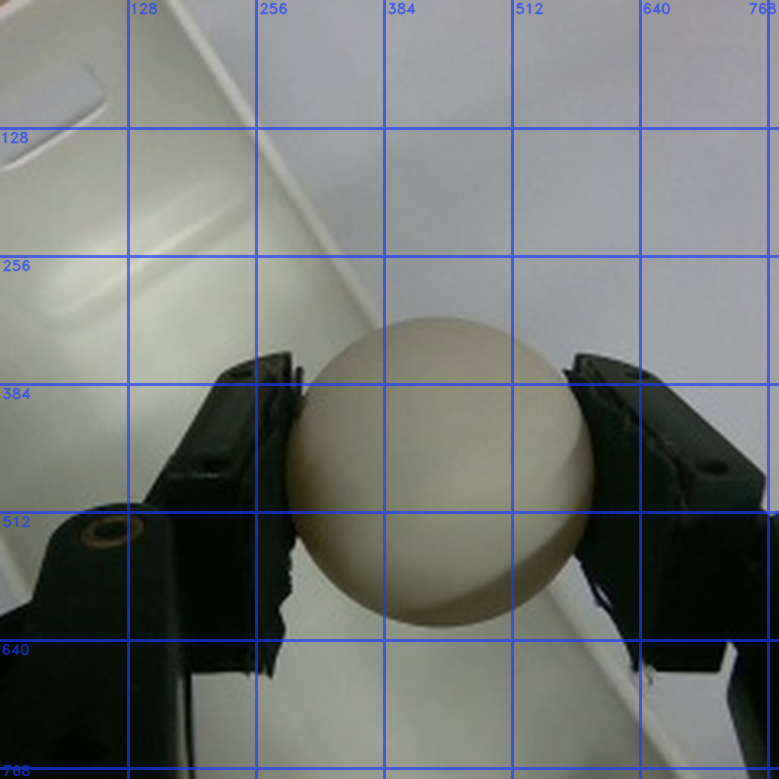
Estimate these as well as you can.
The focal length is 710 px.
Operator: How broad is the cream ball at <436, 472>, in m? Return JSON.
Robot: {"estimate_m": 0.039}
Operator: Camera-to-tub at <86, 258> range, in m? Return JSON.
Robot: {"estimate_m": 0.252}
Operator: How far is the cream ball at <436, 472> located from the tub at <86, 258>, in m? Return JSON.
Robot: {"estimate_m": 0.207}
